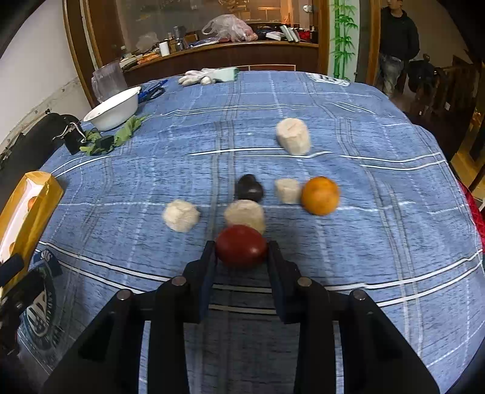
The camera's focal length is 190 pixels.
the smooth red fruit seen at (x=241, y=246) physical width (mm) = 30
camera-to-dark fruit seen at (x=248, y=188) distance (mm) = 150
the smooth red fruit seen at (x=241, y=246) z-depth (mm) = 102
